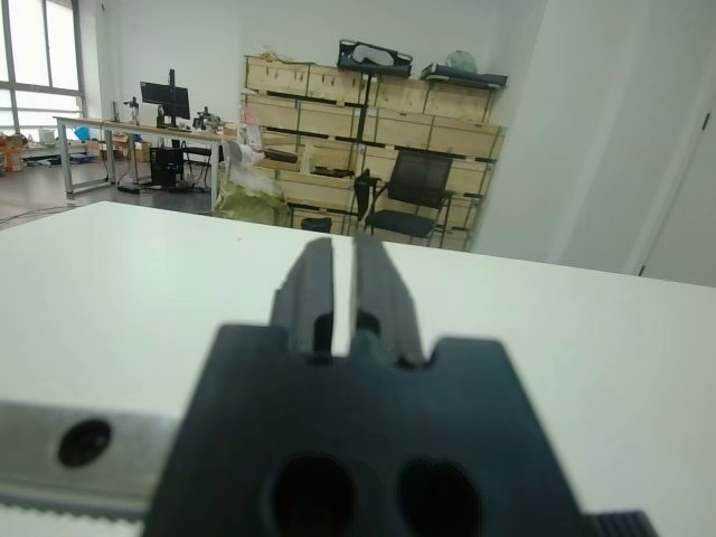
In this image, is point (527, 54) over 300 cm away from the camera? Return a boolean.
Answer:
False
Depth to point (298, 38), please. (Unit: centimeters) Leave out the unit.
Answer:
301.8
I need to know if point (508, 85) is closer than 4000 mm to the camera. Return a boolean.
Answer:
True
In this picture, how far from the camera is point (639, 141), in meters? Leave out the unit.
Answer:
2.034
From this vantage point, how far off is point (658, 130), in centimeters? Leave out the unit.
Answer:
197.9
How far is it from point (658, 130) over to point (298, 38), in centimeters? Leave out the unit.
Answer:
287.3
